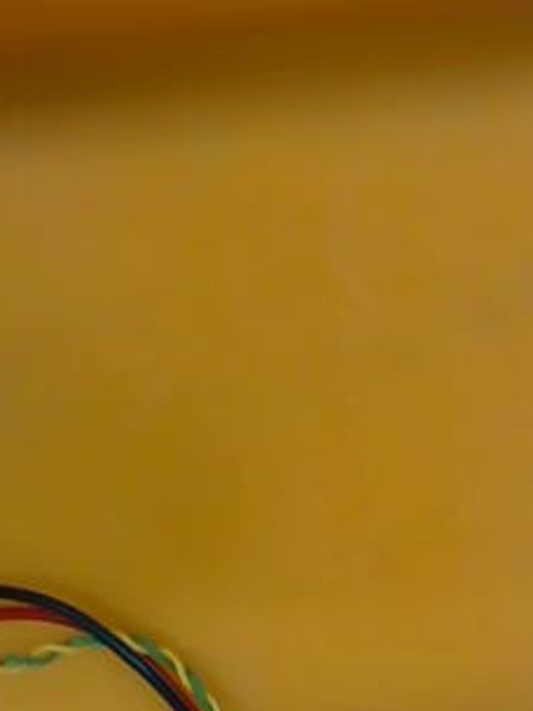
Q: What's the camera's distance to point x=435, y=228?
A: ~12.5cm
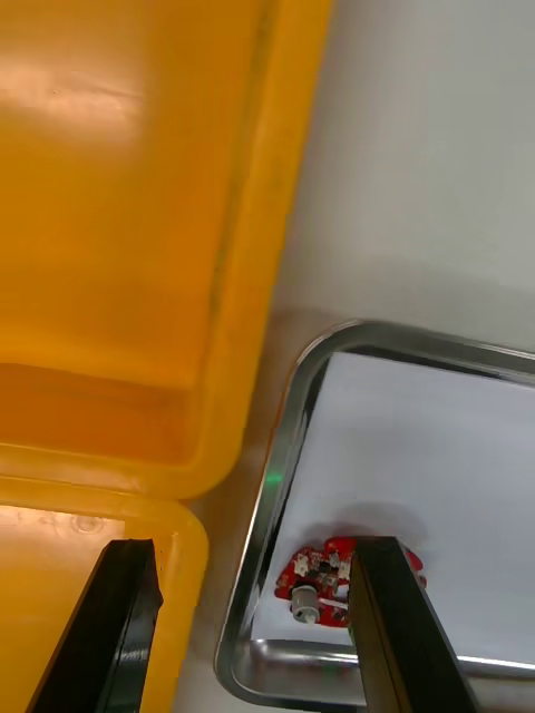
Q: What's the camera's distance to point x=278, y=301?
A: ~22.6cm
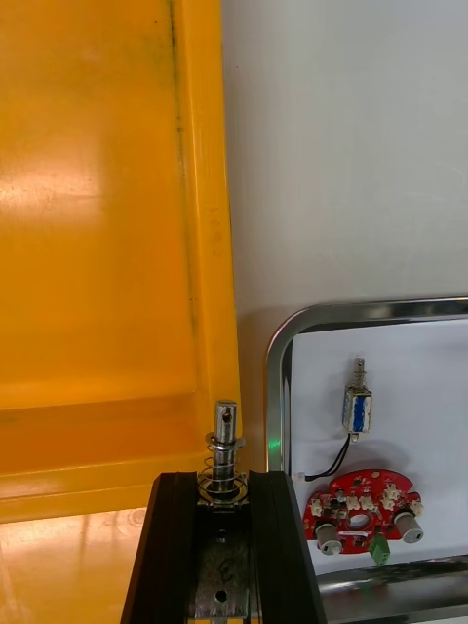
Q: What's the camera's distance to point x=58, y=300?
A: ~24.5cm
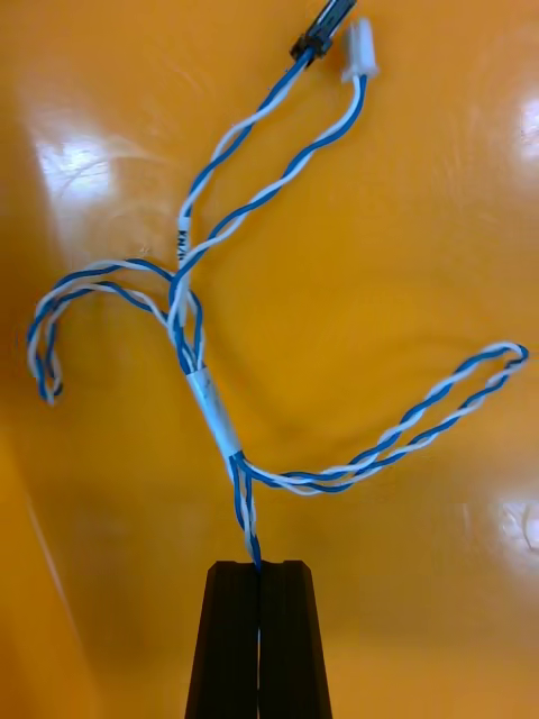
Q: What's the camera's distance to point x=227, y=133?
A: ~9.4cm
